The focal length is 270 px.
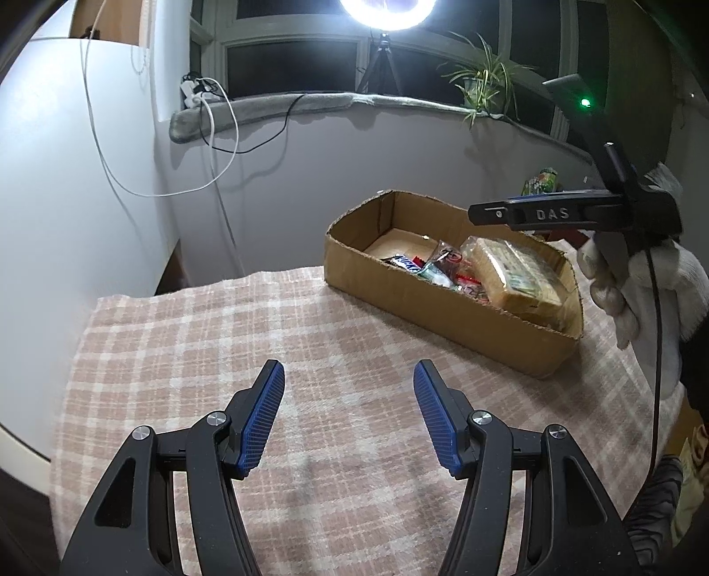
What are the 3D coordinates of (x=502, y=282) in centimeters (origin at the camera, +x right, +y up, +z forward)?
(13.5, 1.1, 21.4)

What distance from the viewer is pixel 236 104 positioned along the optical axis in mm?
448

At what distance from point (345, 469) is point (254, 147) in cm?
60.3

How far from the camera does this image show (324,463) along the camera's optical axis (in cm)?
15.8

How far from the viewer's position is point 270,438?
16.9cm

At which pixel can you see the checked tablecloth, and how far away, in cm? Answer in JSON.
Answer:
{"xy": [186, 346], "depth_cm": 22.0}

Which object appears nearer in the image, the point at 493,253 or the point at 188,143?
the point at 493,253

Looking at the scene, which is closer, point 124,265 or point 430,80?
point 124,265

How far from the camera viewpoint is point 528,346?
0.613 ft

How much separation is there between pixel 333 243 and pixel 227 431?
0.196 meters

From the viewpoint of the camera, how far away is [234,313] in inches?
10.02

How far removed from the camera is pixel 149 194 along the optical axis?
16.90 inches

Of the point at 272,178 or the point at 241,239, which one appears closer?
the point at 272,178

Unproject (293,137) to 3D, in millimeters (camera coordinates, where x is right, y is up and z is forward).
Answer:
(-129, 360, 540)

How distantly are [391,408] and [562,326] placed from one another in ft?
0.595

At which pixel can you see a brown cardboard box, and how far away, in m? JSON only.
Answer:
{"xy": [448, 310], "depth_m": 0.213}

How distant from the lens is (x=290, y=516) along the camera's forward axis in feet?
0.415

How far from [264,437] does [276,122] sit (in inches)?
24.46

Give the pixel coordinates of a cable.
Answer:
(210,145)

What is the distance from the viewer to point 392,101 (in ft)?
1.721
